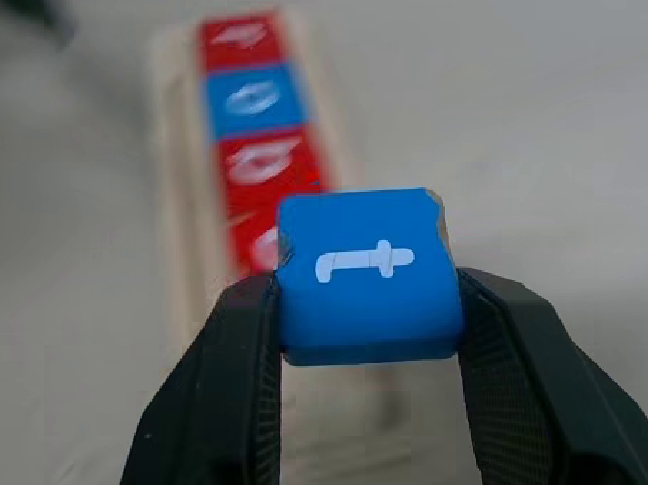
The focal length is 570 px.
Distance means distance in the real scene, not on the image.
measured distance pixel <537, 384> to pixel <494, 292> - 2 cm
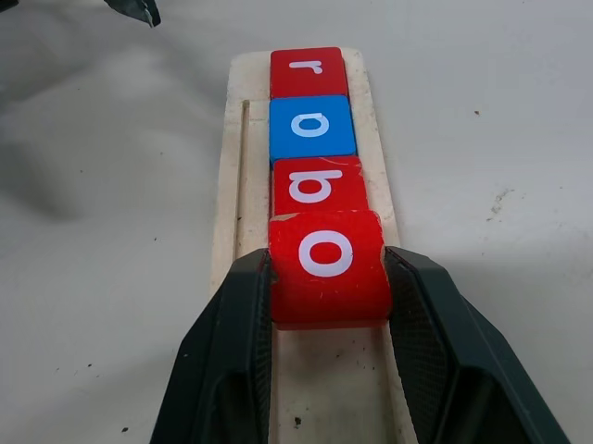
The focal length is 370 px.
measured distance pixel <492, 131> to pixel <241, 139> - 10 cm
